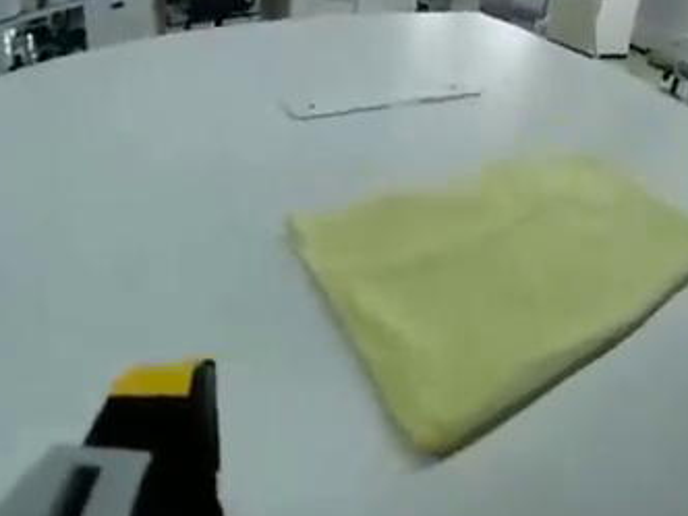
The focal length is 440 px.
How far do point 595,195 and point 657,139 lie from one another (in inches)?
10.02

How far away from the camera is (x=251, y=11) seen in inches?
113.50

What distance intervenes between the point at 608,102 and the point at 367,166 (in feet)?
1.576

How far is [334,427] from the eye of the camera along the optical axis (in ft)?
0.791

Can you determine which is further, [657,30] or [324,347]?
[657,30]

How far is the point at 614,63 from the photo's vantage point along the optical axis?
3589mm

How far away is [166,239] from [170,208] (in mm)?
46

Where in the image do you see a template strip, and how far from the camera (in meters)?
[382, 102], 0.577 meters

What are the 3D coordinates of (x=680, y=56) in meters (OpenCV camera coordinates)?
(2.383, -1.420, 2.218)

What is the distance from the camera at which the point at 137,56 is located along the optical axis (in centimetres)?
79.2

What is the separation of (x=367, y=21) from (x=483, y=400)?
39.69 inches

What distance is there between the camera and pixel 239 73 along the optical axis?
2.240 feet

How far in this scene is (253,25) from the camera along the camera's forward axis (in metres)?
0.953

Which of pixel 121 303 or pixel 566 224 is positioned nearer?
pixel 121 303

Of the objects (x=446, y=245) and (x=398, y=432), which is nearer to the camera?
(x=398, y=432)

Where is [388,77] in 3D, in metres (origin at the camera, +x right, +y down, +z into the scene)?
(0.063, -0.286, 0.657)

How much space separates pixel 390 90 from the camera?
2.018 feet

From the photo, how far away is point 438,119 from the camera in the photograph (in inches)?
21.41
